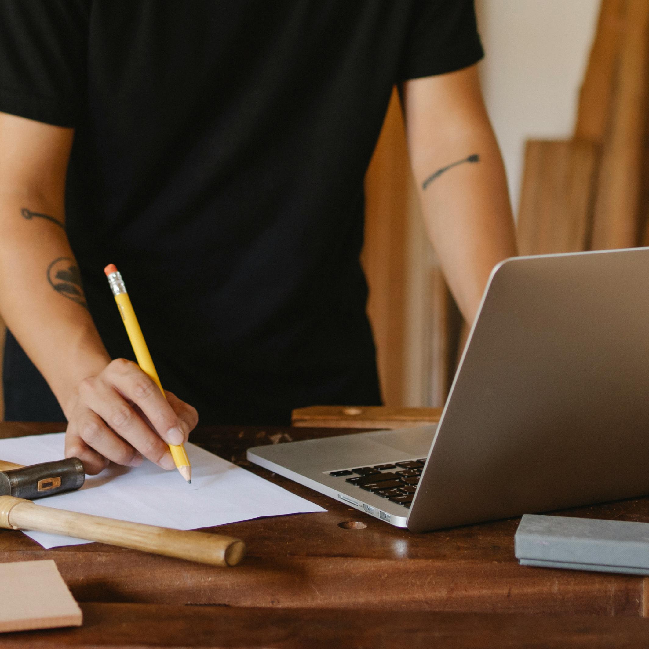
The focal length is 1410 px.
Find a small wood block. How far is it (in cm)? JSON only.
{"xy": [364, 416], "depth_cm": 120.4}
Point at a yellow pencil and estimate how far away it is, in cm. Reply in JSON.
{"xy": [141, 353], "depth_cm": 98.5}
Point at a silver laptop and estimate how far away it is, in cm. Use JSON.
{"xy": [596, 384], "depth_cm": 81.6}
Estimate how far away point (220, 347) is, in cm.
133.8
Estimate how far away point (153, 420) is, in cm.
92.7
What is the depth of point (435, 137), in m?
1.363
